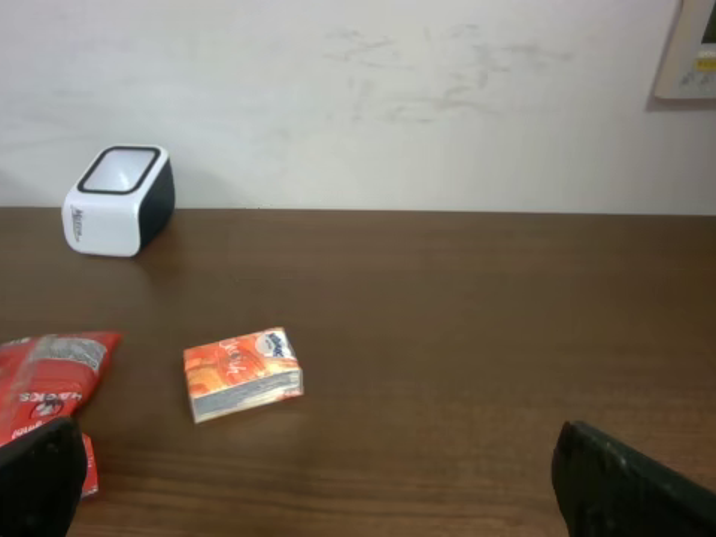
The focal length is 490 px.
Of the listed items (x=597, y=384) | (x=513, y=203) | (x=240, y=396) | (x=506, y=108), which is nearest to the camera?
(x=240, y=396)

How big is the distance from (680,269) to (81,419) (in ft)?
1.829

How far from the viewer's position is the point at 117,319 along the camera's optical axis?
1.334 ft

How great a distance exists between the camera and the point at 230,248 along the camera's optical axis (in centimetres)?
52.7

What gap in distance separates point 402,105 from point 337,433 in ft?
1.288

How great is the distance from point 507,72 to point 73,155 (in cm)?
53.3

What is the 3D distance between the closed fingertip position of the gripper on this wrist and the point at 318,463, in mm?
211

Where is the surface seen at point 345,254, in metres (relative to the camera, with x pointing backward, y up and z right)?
(-0.523, 0.015, -0.015)

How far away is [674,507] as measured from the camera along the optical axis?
2.66 inches

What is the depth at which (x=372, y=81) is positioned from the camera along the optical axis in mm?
548

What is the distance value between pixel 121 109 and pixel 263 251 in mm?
254

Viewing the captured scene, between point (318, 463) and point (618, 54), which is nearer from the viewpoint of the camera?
point (318, 463)

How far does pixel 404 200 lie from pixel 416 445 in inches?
14.69

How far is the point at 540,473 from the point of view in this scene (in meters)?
0.291

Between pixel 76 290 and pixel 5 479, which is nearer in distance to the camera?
pixel 5 479

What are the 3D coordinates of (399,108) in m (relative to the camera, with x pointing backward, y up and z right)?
(-0.564, 0.185, 0.046)

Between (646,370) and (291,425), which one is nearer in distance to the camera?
(291,425)

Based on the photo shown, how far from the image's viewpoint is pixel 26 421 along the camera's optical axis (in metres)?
0.251

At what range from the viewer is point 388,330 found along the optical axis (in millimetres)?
407

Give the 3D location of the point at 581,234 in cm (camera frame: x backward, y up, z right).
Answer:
(-57.8, 3.9, 25.4)

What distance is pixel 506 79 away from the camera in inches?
21.66

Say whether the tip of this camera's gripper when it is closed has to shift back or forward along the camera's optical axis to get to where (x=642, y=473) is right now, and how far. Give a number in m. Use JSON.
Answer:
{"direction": "back", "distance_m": 0.020}

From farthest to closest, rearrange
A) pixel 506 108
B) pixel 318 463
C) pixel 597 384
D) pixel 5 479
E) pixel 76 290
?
pixel 506 108 > pixel 76 290 > pixel 597 384 > pixel 318 463 > pixel 5 479

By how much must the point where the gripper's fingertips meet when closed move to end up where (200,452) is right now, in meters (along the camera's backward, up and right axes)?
(-0.195, -0.079, -0.088)

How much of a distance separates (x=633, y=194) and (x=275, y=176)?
1.449ft

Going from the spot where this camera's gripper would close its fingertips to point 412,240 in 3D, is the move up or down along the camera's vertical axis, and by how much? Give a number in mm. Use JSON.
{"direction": "up", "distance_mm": 66}

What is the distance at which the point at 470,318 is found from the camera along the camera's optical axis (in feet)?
1.400
